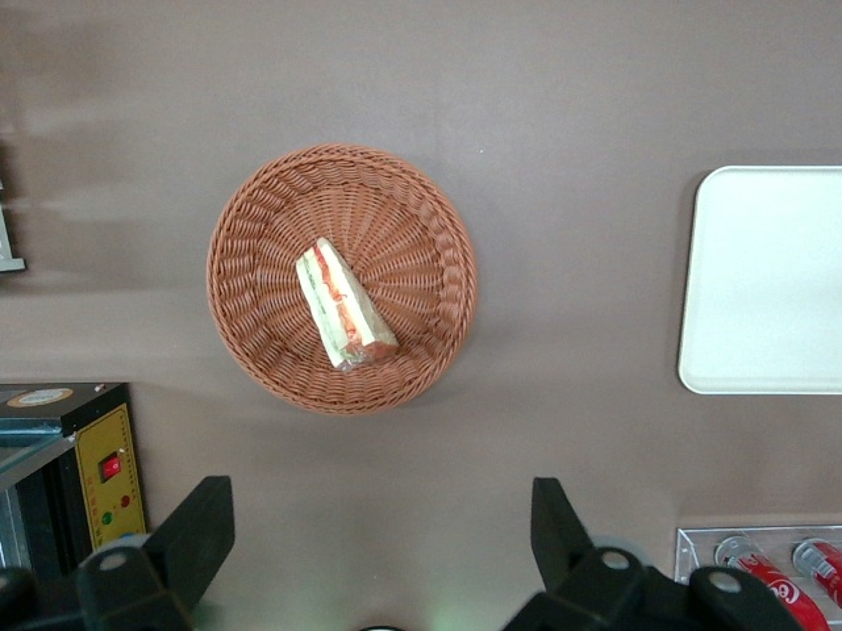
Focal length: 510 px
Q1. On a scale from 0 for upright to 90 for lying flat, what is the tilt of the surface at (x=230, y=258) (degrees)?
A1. 31°

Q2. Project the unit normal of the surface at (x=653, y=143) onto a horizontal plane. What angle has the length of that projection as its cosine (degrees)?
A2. 90°

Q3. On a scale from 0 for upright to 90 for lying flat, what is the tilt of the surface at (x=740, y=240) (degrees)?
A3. 90°

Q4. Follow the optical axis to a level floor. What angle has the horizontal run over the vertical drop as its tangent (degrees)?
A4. 11°

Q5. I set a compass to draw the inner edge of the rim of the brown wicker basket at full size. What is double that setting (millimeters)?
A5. 274 millimetres

